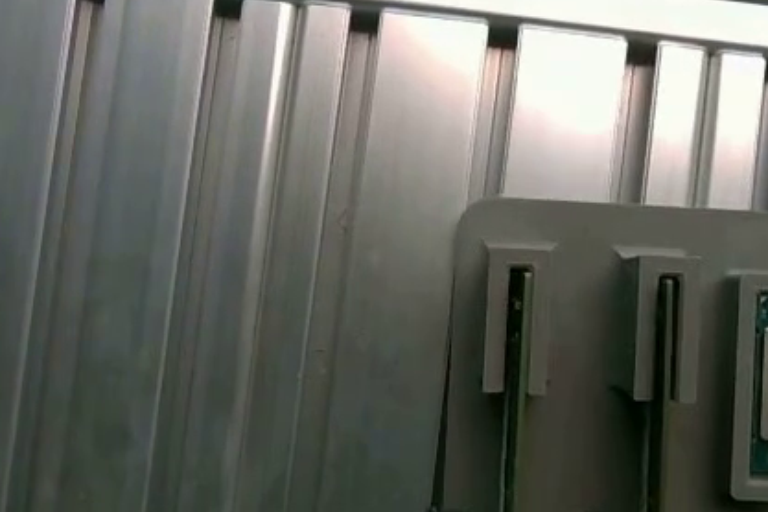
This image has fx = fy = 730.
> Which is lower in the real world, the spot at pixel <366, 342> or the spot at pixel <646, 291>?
spot at pixel <366, 342>
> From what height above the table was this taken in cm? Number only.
20.4
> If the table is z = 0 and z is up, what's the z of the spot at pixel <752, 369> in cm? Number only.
1.8
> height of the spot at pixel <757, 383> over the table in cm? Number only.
1.8
